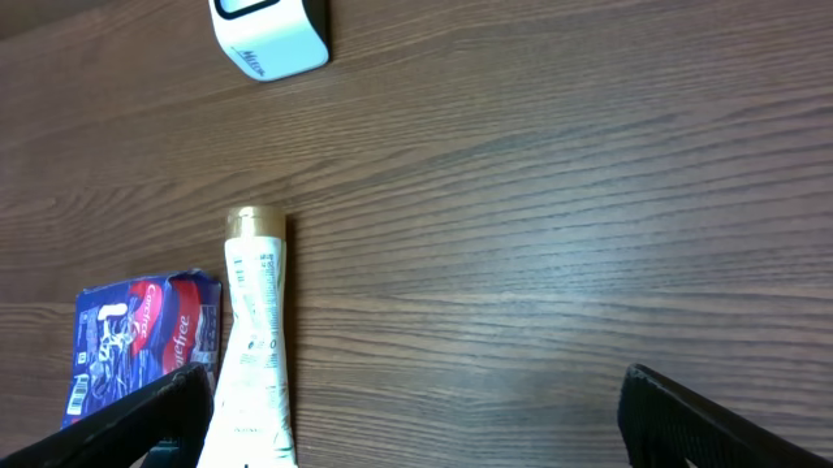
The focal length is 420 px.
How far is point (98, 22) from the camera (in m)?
0.532
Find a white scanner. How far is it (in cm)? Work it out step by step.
Position in the image: (270, 31)
Opposite edges: (219, 40), (324, 40)
Size in the image = 324 - 219 = 105 px
Physical size ≈ 9.2 cm
Distance from the camera = focal length · physical size / size in the image = 420 · 9.2 / 105 = 36.8 cm
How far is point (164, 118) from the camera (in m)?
0.456
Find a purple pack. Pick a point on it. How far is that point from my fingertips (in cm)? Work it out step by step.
Where the fingertips would meet: pixel (411, 387), depth ≈ 9.5 cm
Purple pack: pixel (149, 316), depth ≈ 32.8 cm
Forward = object depth - fingertip depth = 32.8 - 9.5 = 23.3 cm
Right of the fingertips ≈ -20.6 cm
Down from the fingertips ≈ 3.1 cm
Distance = √(forward² + right² + down²) = √(23.3² + (-20.6)² + 3.1²) = 31.3 cm
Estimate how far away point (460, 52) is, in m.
0.351
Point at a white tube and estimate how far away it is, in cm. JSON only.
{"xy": [250, 433], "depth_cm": 30.9}
